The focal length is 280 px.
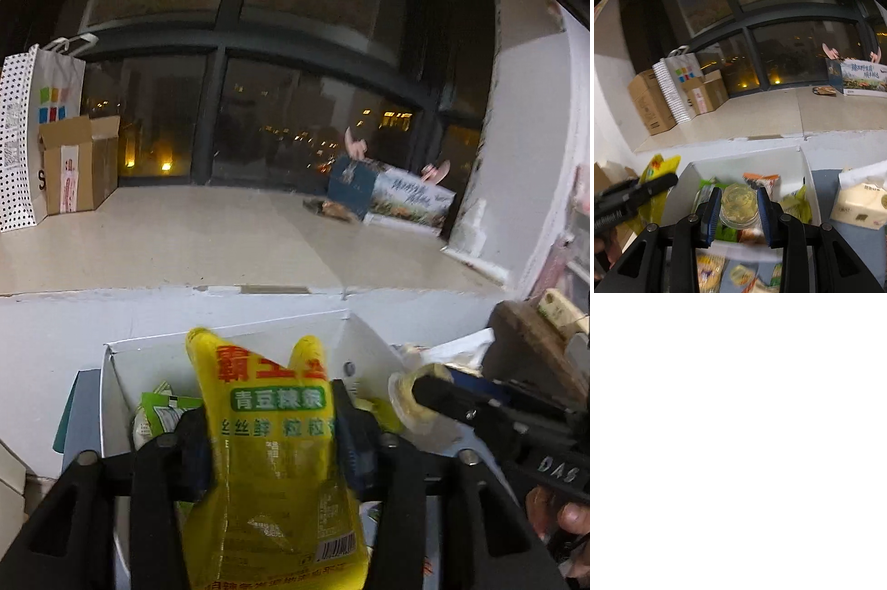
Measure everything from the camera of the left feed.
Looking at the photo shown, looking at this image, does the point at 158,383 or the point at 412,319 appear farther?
the point at 412,319

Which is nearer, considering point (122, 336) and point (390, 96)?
point (122, 336)

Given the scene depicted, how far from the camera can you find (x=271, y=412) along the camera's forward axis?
9.4 centimetres

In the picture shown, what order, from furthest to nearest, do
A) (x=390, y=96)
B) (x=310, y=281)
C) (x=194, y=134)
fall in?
(x=390, y=96), (x=194, y=134), (x=310, y=281)

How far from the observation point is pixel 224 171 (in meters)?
0.756

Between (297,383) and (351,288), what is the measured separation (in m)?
0.291

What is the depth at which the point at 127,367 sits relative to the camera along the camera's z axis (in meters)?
0.238

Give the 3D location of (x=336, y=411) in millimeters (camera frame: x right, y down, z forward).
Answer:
(16, 44, 100)

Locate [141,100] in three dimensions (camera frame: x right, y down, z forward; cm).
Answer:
(-40.5, -54.8, 54.5)

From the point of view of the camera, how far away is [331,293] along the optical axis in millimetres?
372

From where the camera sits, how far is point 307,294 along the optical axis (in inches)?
14.04

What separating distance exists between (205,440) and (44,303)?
0.312m

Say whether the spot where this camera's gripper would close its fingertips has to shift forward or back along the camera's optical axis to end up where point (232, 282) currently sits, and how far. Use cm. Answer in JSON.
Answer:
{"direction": "forward", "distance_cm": 20.3}

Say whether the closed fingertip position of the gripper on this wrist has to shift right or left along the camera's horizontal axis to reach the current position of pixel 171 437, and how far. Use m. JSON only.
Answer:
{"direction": "left", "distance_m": 0.034}

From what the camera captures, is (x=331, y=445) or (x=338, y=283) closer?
(x=331, y=445)

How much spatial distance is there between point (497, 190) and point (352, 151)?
1.441 ft

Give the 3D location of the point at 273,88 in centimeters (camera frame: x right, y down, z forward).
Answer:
(-4.9, -60.2, 64.5)

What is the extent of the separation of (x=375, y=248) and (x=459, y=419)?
465 mm

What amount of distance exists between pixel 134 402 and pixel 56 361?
15.5 cm

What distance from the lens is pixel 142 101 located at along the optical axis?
1.793 ft

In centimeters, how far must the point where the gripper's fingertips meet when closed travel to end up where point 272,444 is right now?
4.1

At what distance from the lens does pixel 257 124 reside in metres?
0.697

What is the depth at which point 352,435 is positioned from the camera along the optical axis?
8.4 centimetres

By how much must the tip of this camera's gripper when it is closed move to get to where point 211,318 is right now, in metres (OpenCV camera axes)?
(-0.094, -0.016, 0.202)

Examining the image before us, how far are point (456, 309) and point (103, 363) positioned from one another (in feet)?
1.903

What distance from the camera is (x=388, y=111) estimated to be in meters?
0.771

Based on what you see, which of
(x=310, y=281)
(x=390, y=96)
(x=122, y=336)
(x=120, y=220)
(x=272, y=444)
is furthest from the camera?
(x=390, y=96)
